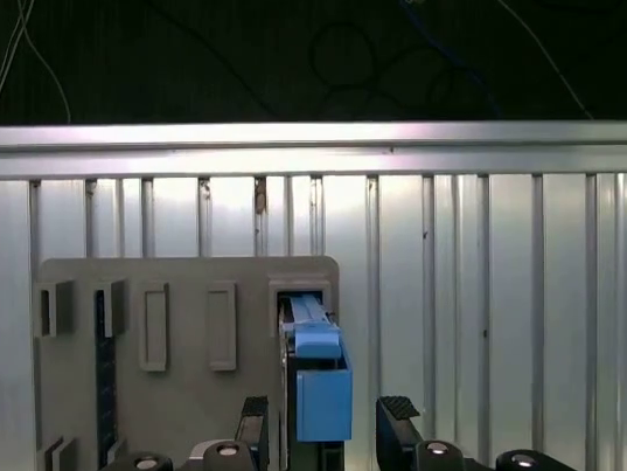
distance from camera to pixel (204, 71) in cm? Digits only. 114.8
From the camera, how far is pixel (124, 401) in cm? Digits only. 31.3
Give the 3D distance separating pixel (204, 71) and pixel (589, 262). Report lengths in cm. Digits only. 102.8
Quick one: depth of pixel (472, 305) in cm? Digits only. 33.6
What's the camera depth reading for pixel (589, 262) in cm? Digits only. 34.0
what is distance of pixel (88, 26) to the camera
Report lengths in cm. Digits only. 113.5
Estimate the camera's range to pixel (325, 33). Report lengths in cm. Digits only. 115.9
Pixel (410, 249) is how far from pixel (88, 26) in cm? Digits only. 115.3
